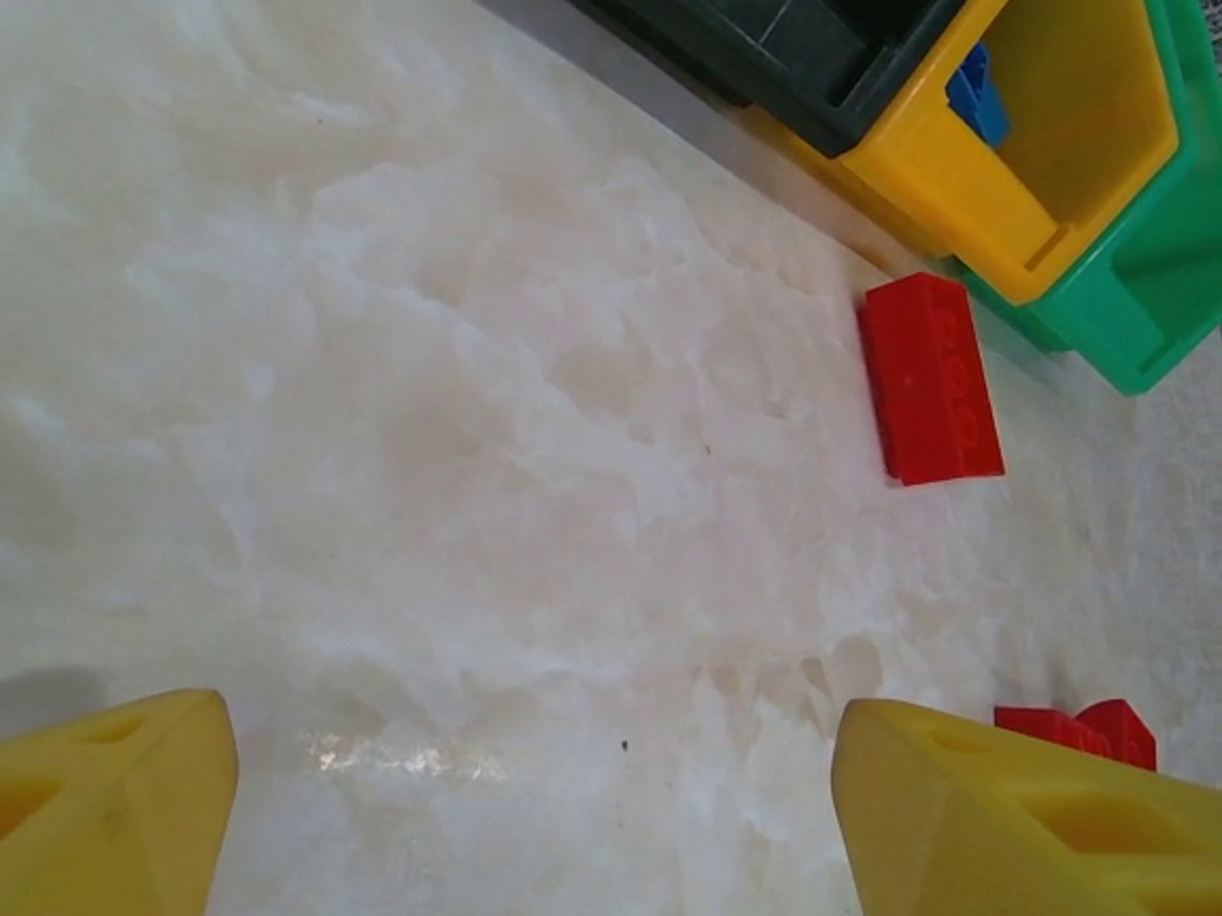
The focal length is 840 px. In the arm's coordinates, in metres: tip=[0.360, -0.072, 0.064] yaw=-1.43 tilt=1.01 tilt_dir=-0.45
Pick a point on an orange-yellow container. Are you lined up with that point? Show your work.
Orange-yellow container: at (1021, 207)
Going straight down, the gripper lands at: (321, 728)
Offset right in the image ≈ 0.203 m
Offset up in the image ≈ 0.158 m
Image right, in the arm's axes = (cos(yaw), sin(yaw)) = (cos(-1.43), sin(-1.43)) = (0.140, -0.990)
Image up, in the arm's axes = (-sin(yaw), cos(yaw)) = (0.990, 0.140)
Move = offset right * image right + offset up * image up = 0.203 * (0.140, -0.990) + 0.158 * (0.990, 0.140) = (0.185, -0.179) m
Goal = tip + move = (0.360, -0.072) + (0.185, -0.179) = (0.545, -0.251) m
Length of the move = sqrt(0.185^2 + (-0.179)^2) = 0.257 m
Lined up (within 0.02 m)? 0.257 >= 0.02, so no
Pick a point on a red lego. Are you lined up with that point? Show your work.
Red lego: at (936, 415)
Going straight down, the gripper lands at: (321, 728)
Offset right in the image ≈ 0.180 m
Offset up in the image ≈ 0.089 m
Image right, in the arm's axes = (cos(yaw), sin(yaw)) = (cos(-1.43), sin(-1.43)) = (0.140, -0.990)
Image up, in the arm's axes = (-sin(yaw), cos(yaw)) = (0.990, 0.140)
Move = offset right * image right + offset up * image up = 0.180 * (0.140, -0.990) + 0.089 * (0.990, 0.140) = (0.113, -0.166) m
Goal = tip + move = (0.360, -0.072) + (0.113, -0.166) = (0.473, -0.238) m
Length of the move = sqrt(0.113^2 + (-0.166)^2) = 0.201 m
Lined up (within 0.02 m)? 0.201 >= 0.02, so no
